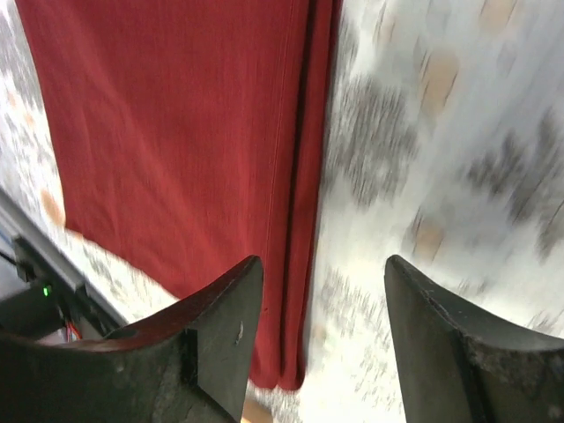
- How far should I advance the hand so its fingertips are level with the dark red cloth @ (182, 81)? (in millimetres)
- 91 mm along the approach axis.
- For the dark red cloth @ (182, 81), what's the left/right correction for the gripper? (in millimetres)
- Should be 71 mm to the left.
